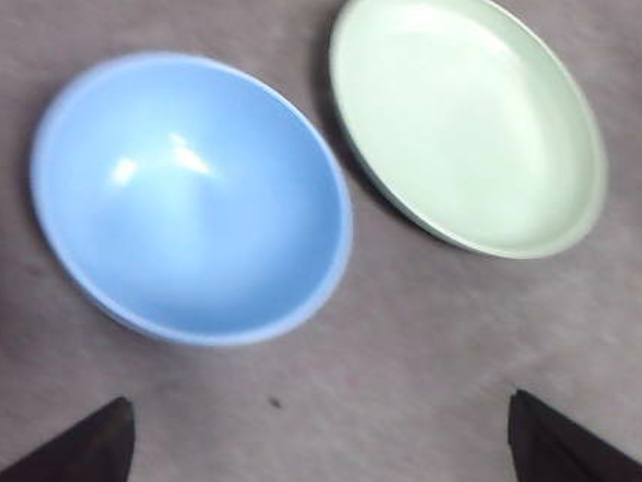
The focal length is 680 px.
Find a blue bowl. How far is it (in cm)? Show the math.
Pixel: (190, 198)
Edges: (33, 199), (349, 199)
Size in pixels = 349 - 33 = 316 px
Real size ≈ 14.7 cm
Distance from the camera = focal length * real size / size in pixels = 680 * 14.7 / 316 = 31.6 cm
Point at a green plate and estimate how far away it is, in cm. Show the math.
Pixel: (470, 123)
Edges: (348, 3), (582, 237)
Size in pixels = sqrt((582 - 348)^2 + (237 - 3)^2) = 331 px
Real size ≈ 21.0 cm
Distance from the camera = focal length * real size / size in pixels = 680 * 21.0 / 331 = 43.1 cm
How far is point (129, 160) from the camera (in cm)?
33.1
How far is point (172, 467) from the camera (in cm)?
30.2
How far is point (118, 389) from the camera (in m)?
0.31
